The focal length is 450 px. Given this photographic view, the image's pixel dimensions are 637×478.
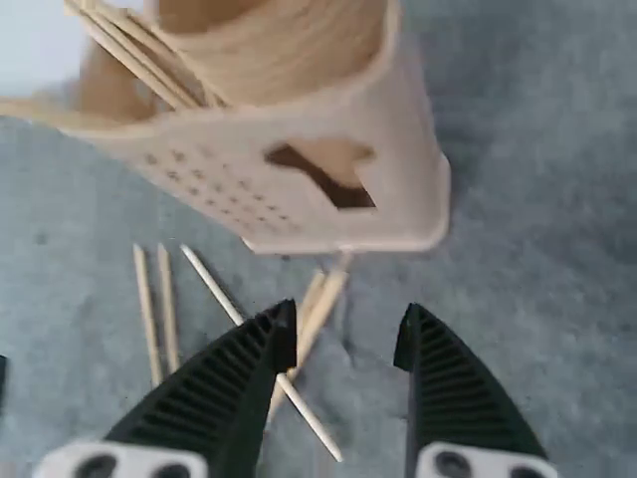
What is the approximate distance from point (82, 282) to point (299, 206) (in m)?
0.244

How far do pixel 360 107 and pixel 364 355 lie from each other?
0.168 meters

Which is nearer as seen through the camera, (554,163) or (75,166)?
(554,163)

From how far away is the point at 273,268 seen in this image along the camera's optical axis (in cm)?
32.0

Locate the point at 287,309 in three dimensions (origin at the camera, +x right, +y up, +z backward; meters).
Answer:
(-0.012, -0.019, -0.125)

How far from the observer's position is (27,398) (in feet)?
1.189

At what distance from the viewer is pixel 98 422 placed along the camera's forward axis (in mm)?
331

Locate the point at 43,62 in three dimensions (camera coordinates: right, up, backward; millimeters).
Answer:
(-293, 182, -459)

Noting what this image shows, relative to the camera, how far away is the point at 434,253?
0.281 meters

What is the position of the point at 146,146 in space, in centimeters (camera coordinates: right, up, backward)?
(-7.9, 4.1, -19.6)

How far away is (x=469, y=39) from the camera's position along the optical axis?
0.323 metres

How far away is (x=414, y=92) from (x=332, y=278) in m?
0.141

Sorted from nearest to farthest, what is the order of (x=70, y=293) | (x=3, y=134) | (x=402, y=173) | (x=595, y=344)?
(x=402, y=173)
(x=595, y=344)
(x=70, y=293)
(x=3, y=134)

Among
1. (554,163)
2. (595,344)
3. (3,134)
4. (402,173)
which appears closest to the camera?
(402,173)

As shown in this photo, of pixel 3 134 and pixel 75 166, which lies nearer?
pixel 75 166

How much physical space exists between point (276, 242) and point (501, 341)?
15.6 centimetres

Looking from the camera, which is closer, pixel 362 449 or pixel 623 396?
pixel 623 396

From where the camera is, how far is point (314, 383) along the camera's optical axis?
0.928 ft

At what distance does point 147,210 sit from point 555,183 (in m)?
0.311

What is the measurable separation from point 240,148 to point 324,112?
0.157 feet

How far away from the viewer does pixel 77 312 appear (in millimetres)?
373

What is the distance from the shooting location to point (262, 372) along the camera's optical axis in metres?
0.103

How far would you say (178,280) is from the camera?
1.142 feet
